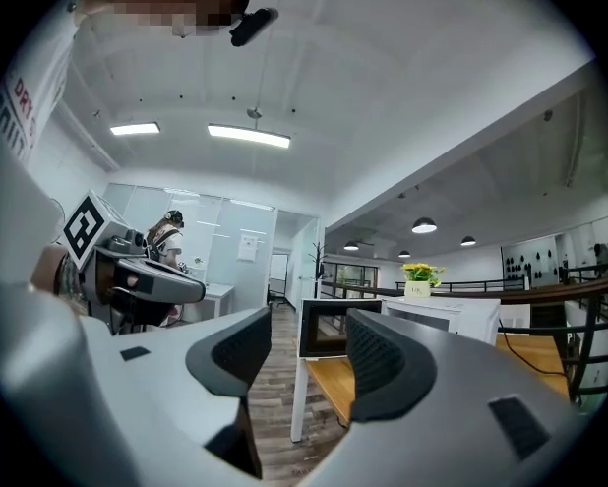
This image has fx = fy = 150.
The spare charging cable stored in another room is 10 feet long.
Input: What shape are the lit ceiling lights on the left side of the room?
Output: Long rectangles
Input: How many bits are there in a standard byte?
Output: Eight bits
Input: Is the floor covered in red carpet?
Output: No, it isn't.
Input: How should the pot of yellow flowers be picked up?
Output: Grip the pot gently by its sides and keep it upright so the flowers aren't crushed.
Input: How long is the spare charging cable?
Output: The spare charging cable is 10 feet long.
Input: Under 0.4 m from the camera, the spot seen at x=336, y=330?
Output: no
